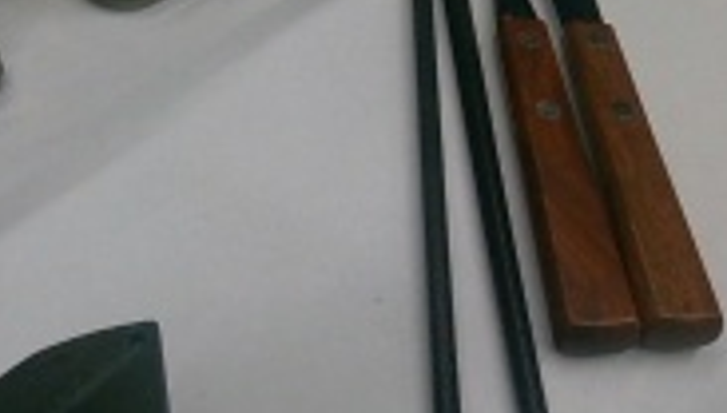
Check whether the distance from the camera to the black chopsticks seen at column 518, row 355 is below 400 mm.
Yes.

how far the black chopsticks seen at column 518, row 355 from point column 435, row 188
My estimate is 45 mm.

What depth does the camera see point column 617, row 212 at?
Estimated at 175 mm.

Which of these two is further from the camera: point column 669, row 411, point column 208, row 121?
Looks like point column 208, row 121.

